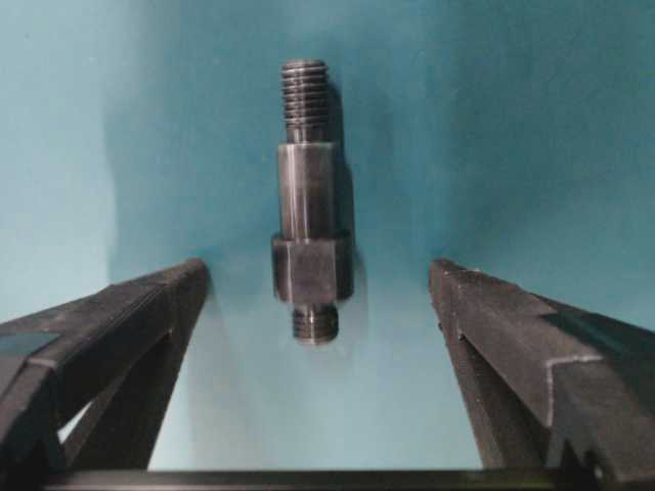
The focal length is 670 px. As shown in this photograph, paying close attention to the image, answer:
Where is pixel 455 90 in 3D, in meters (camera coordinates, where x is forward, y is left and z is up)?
(0.158, -0.031, 0.039)

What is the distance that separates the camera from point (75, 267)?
0.17 meters

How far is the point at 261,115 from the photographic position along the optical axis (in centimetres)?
15.8

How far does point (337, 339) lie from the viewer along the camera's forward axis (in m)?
0.17

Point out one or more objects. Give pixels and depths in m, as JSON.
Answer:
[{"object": "shaft", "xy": [310, 246], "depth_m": 0.152}]

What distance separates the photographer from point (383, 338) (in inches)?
6.86

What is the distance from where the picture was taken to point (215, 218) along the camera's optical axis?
165 mm

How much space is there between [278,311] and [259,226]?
0.075 ft

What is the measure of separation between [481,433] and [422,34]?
0.295ft

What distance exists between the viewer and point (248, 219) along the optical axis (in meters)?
0.17

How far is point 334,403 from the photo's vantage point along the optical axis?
0.587ft

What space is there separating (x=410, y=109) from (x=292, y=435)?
91 millimetres

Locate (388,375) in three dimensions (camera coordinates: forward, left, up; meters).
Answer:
(0.177, -0.017, -0.032)

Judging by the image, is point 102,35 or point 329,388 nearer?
point 102,35

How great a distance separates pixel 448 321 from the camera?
15.5 centimetres
